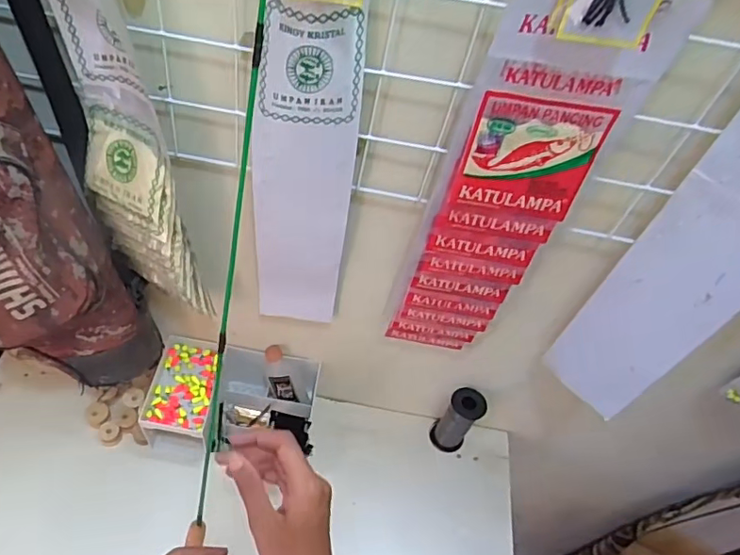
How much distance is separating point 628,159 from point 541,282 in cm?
16.4

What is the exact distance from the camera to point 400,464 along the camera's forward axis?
0.817 metres

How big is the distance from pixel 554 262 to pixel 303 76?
0.334m

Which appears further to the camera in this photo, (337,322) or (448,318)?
(337,322)

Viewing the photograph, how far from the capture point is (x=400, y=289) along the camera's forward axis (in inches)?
26.14

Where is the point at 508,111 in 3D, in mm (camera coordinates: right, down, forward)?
(101, -123, 448)

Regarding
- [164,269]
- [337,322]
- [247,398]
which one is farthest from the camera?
[247,398]

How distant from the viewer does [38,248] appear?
19.15 inches

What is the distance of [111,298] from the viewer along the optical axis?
23.67 inches

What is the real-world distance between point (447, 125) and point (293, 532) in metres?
0.353

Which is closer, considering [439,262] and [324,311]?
[439,262]

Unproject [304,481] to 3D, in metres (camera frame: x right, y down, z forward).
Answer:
(-0.051, 0.160, 0.414)

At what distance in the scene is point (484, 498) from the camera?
0.792m

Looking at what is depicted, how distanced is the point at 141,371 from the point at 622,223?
1.900 ft

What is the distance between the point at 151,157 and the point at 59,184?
0.097 metres

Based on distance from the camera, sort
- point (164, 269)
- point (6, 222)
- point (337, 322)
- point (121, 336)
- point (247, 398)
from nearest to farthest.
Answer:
point (6, 222) → point (164, 269) → point (121, 336) → point (337, 322) → point (247, 398)

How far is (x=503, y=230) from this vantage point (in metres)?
0.521

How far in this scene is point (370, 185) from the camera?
1.755 feet

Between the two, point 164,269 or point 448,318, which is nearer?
point 164,269

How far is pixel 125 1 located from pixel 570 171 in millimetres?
379

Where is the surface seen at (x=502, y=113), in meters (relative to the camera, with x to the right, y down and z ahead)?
(0.098, -0.122, 0.449)

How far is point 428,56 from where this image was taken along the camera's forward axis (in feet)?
1.465

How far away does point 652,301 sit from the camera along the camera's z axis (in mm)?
547
